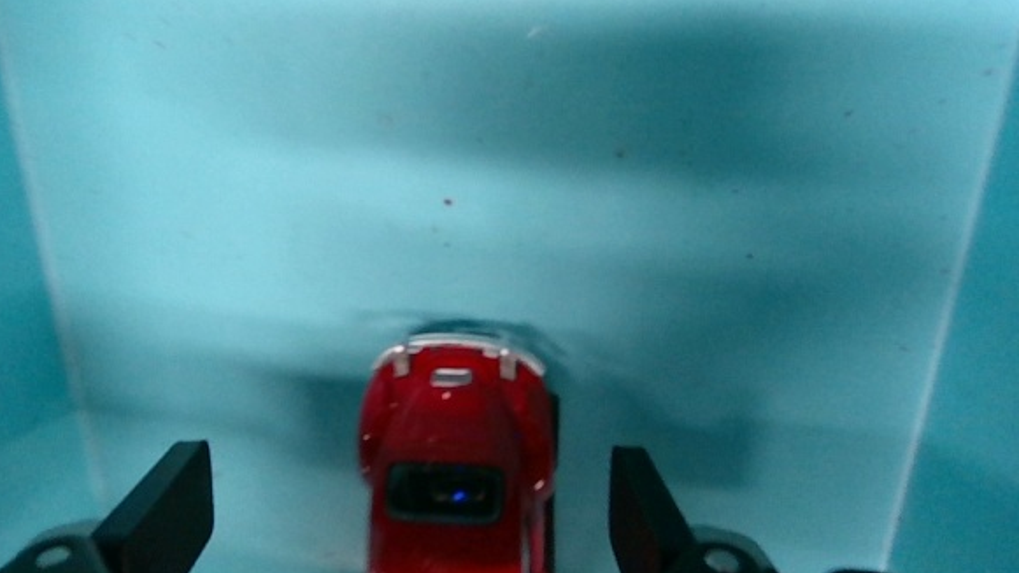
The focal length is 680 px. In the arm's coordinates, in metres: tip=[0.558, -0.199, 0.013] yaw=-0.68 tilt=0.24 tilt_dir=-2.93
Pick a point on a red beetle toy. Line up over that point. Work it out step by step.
Red beetle toy: pixel (455, 495)
Going straight down, the gripper lands at: (417, 463)
Gap right in the picture ≈ 0.013 m
Gap up in the picture ≈ 0.011 m (measured parallel to the ground, though from here the point appears below the landing spot)
Picture right, in the arm's axes = (cos(yaw), sin(yaw)) = (cos(-0.68), sin(-0.68)) = (0.778, -0.629)
Picture up, in the arm's axes = (-sin(yaw), cos(yaw)) = (0.629, 0.778)
Move = gap right * picture right + gap up * picture up = 0.013 * (0.778, -0.629) + 0.011 * (0.629, 0.778) = (0.017, 0.000) m
Target = tip + move = (0.558, -0.199) + (0.017, 0.000) = (0.575, -0.199) m
Length of the move = sqrt(0.017^2 + 0.000^2) = 0.017 m
Lined up to begin with (within 0.02 m)? 0.017 < 0.02, so yes
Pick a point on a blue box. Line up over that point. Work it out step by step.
Blue box: pixel (511, 144)
Going straight down, the gripper lands at: (417, 463)
Gap right in the picture ≈ 0.022 m
Gap up in the picture ≈ 0.077 m
Picture right, in the arm's axes = (cos(yaw), sin(yaw)) = (cos(-0.68), sin(-0.68)) = (0.778, -0.629)
Picture up, in the arm's axes = (-sin(yaw), cos(yaw)) = (0.629, 0.778)
Move = gap right * picture right + gap up * picture up = 0.022 * (0.778, -0.629) + 0.077 * (0.629, 0.778) = (0.066, 0.046) m
Target = tip + move = (0.558, -0.199) + (0.066, 0.046) = (0.624, -0.153) m
Length of the move = sqrt(0.066^2 + 0.046^2) = 0.080 m
Lined up to begin with (within 0.02 m)? 0.080 >= 0.02, so no
